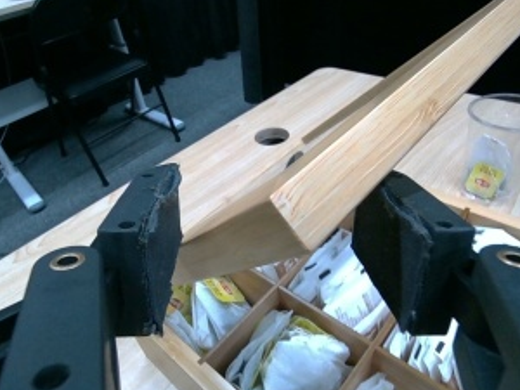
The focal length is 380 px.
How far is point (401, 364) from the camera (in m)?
0.20
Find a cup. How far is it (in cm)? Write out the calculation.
Location: (498, 144)
Endpoints: (509, 193), (516, 94)
Span in pixels = sqrt((516 - 509)^2 + (193 - 94)^2) = 99 px
True span ≈ 9.3 cm
Distance = focal length * true span / span in pixels = 380 * 9.3 / 99 = 35.7 cm
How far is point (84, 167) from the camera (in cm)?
184.0
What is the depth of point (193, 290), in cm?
26.9
